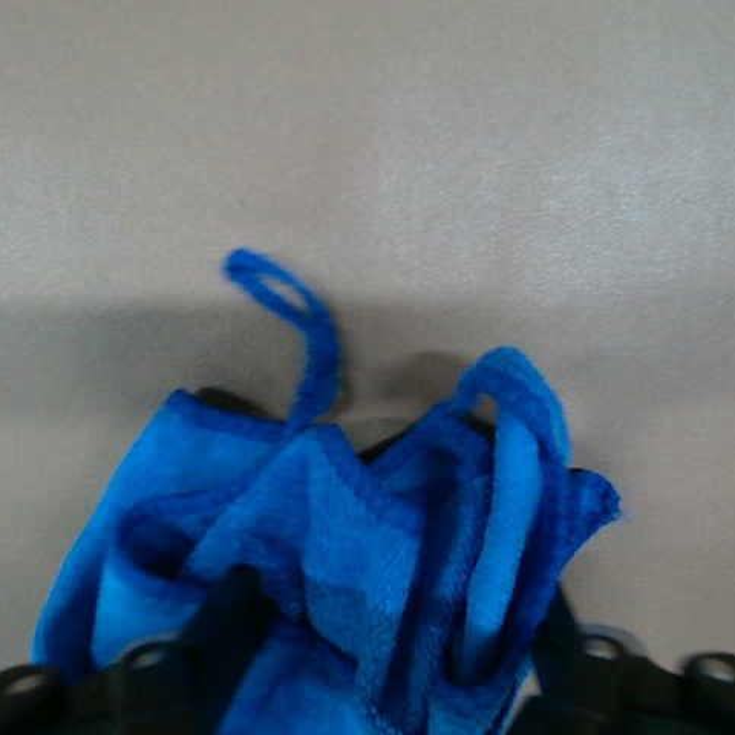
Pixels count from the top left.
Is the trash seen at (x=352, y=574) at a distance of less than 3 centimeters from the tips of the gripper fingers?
nope

